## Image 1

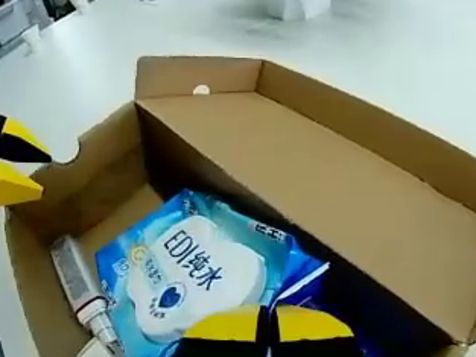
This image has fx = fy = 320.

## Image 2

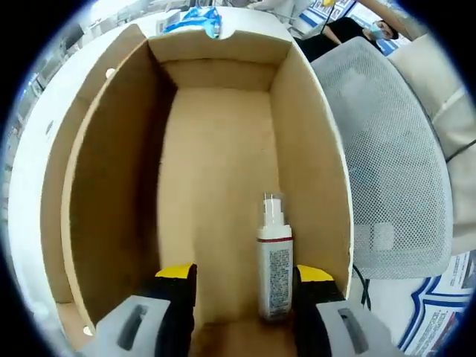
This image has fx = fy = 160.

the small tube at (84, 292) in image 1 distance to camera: 21.5 cm
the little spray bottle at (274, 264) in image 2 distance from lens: 11.7 cm
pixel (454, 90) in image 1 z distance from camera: 32.2 cm
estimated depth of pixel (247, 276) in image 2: 13.7 cm
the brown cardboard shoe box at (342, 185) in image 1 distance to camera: 19.9 cm
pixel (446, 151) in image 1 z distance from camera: 21.5 cm
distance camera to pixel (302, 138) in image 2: 11.6 cm
